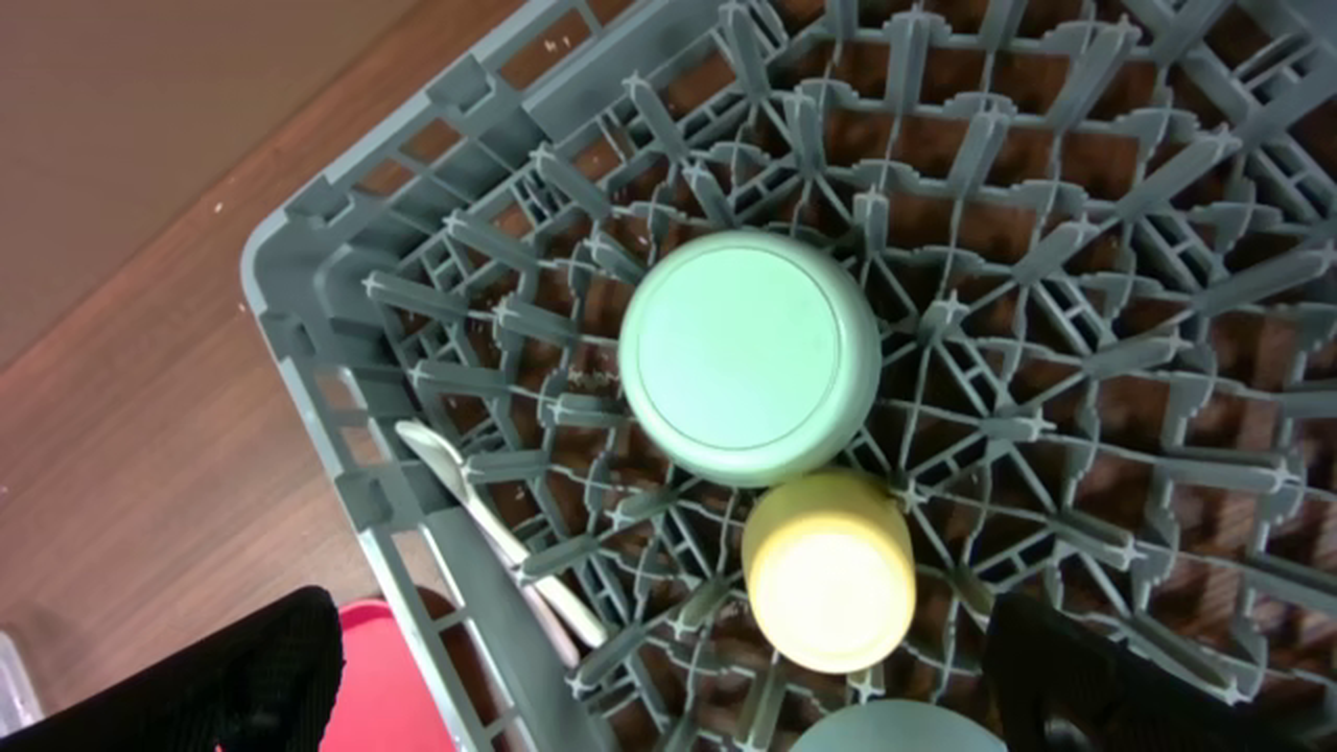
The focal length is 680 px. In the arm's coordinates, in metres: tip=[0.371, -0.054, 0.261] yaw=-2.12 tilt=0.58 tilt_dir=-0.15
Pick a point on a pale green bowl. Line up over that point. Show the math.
Pale green bowl: at (748, 354)
Where the gripper would land: (774, 512)
Gap right in the image ≈ -0.010 m
Gap up in the image ≈ 0.061 m
Image right, in the arm's axes = (cos(yaw), sin(yaw)) = (cos(-2.12), sin(-2.12)) = (-0.522, -0.853)
Image up, in the arm's axes = (-sin(yaw), cos(yaw)) = (0.853, -0.522)
Move = gap right × image right + gap up × image up = -0.010 × (-0.522, -0.853) + 0.061 × (0.853, -0.522) = (0.057, -0.023) m
Target = tip + move = (0.371, -0.054) + (0.057, -0.023) = (0.428, -0.077) m
Length of the move = √(0.057² + (-0.023)²) = 0.061 m
Lined up to begin with (within 0.02 m)? 0.061 ≥ 0.02, so no
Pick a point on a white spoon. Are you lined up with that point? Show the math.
White spoon: at (429, 445)
Where the gripper would land: (774, 512)
Gap right in the image ≈ -0.184 m
Gap up in the image ≈ 0.023 m
Image right, in the arm's axes = (cos(yaw), sin(yaw)) = (cos(-2.12), sin(-2.12)) = (-0.522, -0.853)
Image up, in the arm's axes = (-sin(yaw), cos(yaw)) = (0.853, -0.522)
Move = gap right × image right + gap up × image up = -0.184 × (-0.522, -0.853) + 0.023 × (0.853, -0.522) = (0.116, 0.145) m
Target = tip + move = (0.371, -0.054) + (0.116, 0.145) = (0.487, 0.091) m
Length of the move = √(0.116² + 0.145²) = 0.186 m
Lined up (within 0.02 m)? 0.186 ≥ 0.02, so no
